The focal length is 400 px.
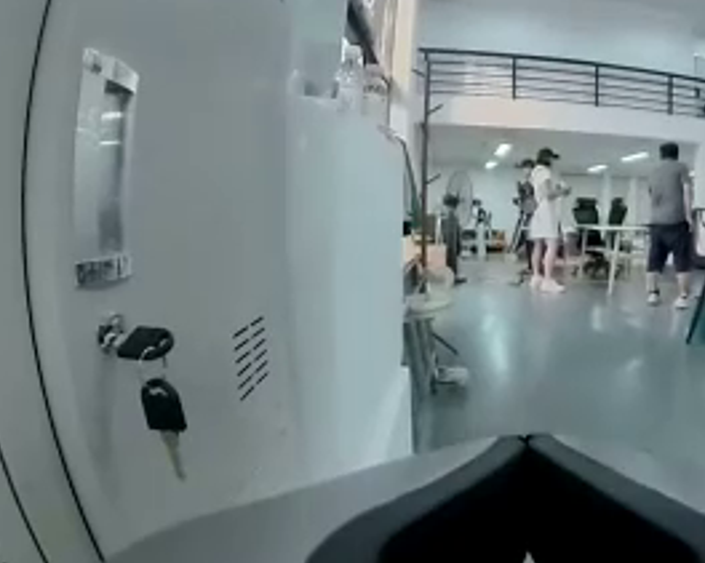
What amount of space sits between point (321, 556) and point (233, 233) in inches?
12.91

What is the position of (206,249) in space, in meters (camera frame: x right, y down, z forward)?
(-0.113, -0.023, 0.329)

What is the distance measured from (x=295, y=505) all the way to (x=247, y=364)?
32.7cm

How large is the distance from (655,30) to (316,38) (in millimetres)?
6730

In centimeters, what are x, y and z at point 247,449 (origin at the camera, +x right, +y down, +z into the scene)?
(-10.4, 15.5, 38.8)

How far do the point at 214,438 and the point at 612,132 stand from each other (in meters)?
5.957

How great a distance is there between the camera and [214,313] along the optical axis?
1.130 feet

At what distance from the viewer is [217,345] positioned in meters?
0.349

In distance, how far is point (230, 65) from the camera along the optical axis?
1.085ft

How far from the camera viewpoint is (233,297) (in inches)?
14.72

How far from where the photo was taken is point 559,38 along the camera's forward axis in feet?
16.088

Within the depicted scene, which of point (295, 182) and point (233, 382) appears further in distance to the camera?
point (295, 182)

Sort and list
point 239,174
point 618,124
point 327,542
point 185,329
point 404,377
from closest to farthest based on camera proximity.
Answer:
point 327,542 < point 185,329 < point 239,174 < point 404,377 < point 618,124

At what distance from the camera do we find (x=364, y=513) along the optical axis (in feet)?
0.248

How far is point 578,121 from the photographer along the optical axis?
4762 mm

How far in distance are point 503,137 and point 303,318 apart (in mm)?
5521

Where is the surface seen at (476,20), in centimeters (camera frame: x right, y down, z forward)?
(166.7, -411.3, 540.7)

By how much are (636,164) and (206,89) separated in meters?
5.853

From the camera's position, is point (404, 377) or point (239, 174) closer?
point (239, 174)

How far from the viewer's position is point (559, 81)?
4.899 m

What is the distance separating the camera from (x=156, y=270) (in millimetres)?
274

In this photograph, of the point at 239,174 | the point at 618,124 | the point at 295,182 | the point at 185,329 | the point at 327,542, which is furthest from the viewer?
the point at 618,124

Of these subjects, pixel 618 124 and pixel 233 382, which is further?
pixel 618 124
